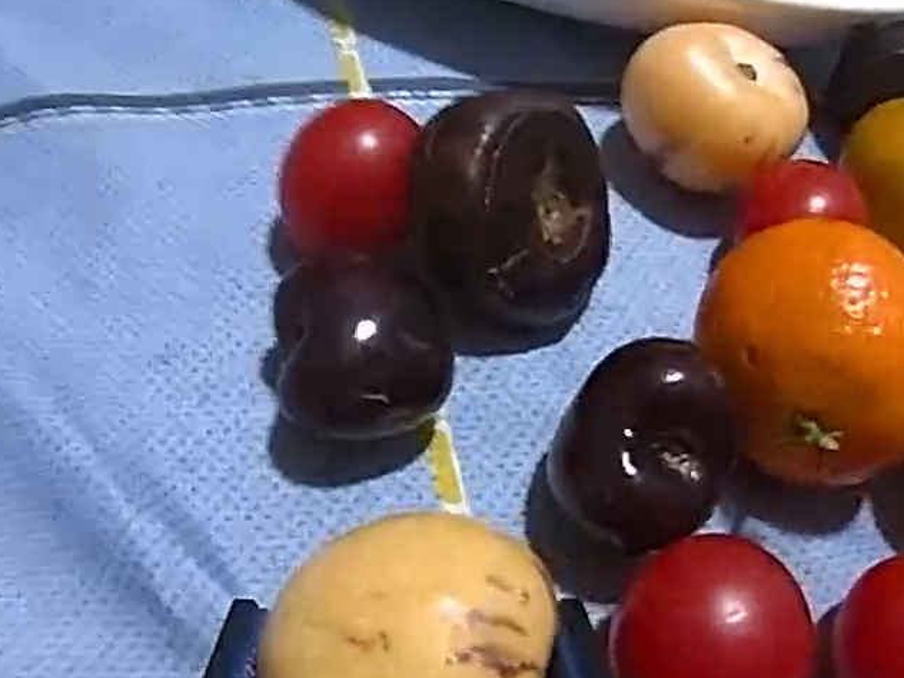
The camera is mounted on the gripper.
**Question:** Pushing the dark fruit @ column 642, row 452 in a straight line until it touches the orange @ column 817, row 323: which way does the dark fruit @ column 642, row 452 travel in the camera's view, right or left?
**Answer:** right

**Question:** Rotate the picture so its right edge becomes the top. Is the orange @ column 817, row 323 now above or below the dark fruit @ column 642, row 452?
**Answer:** above

